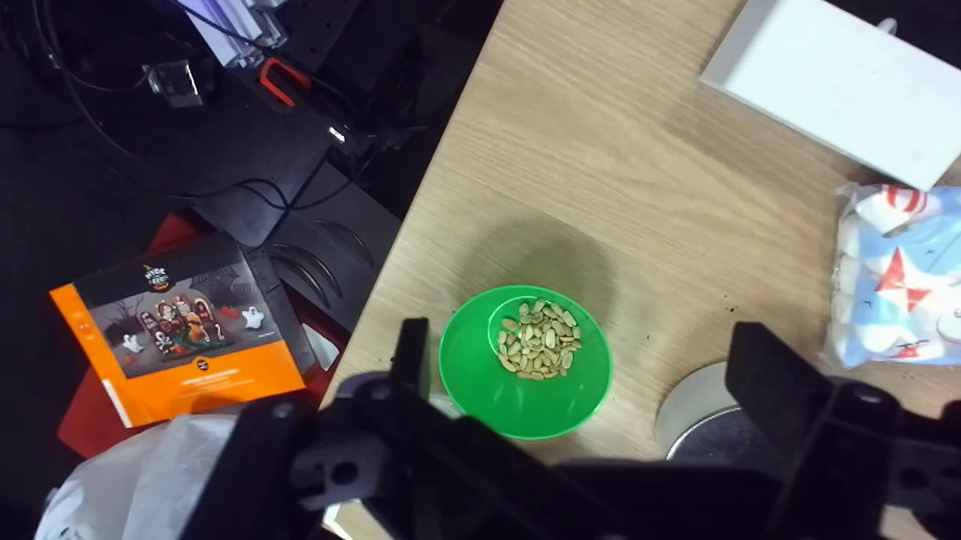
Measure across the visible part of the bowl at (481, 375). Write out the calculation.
True span ~ 15.8 cm
Opposite edges: (451, 316), (600, 405)
Span in pixels = sqrt((600 - 451)**2 + (405 - 316)**2) = 174 px
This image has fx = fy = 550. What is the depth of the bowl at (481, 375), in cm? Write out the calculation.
Depth = focal length * true span / span in pixels = 550 * 15.8 / 174 = 49.9 cm
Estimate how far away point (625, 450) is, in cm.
58.9
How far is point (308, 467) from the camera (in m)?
0.105
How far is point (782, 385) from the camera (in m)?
0.132
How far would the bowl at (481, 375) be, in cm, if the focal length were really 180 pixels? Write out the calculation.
Depth = focal length * true span / span in pixels = 180 * 15.8 / 174 = 16.3 cm
